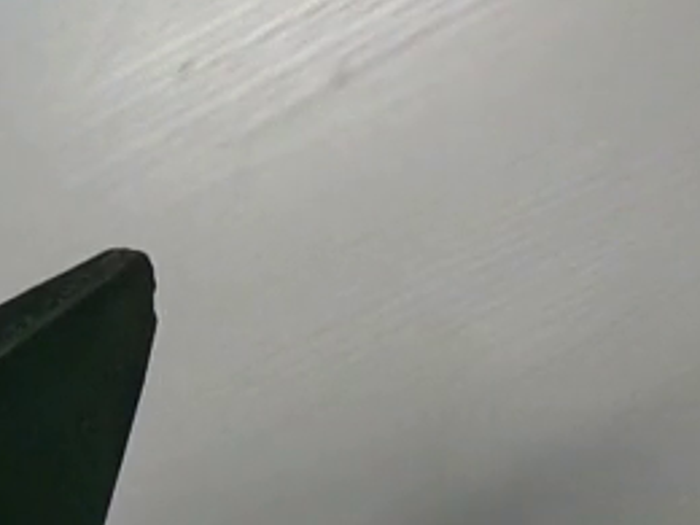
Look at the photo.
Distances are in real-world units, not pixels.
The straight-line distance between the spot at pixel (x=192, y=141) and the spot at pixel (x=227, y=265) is 0.040 m.
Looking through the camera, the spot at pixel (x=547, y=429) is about 0.333 m away.
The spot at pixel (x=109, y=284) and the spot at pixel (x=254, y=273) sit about 0.195 m from each other.
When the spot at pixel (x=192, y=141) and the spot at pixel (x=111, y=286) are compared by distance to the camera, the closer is the spot at pixel (x=111, y=286).
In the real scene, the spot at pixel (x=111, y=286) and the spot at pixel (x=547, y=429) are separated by 0.220 m, point to point.
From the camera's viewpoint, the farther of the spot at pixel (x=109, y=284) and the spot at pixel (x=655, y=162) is the spot at pixel (x=655, y=162).
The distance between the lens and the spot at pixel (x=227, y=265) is 0.333 m.
